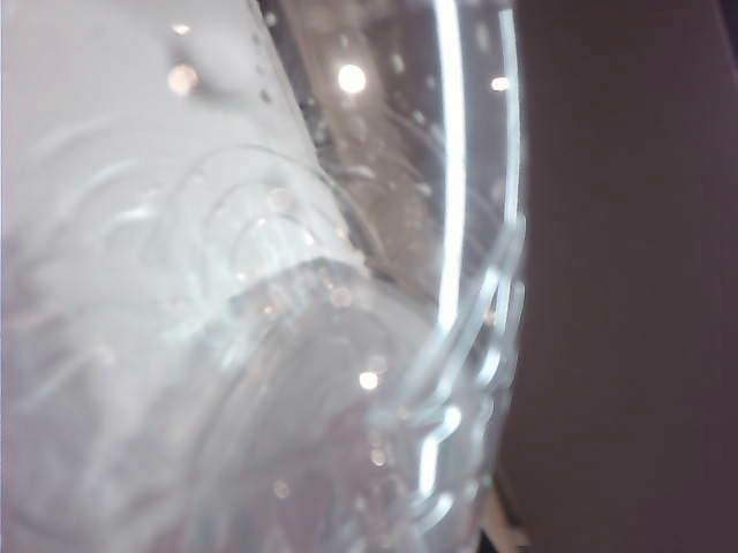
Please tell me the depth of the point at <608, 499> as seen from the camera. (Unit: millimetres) about 592 mm
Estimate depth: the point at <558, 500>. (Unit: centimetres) about 61.5 cm
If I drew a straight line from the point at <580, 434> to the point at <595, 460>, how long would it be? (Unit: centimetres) about 3.3 cm
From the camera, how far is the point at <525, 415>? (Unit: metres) about 0.604 m
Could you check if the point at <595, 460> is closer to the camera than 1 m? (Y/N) Y
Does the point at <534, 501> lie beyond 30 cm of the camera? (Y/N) Y
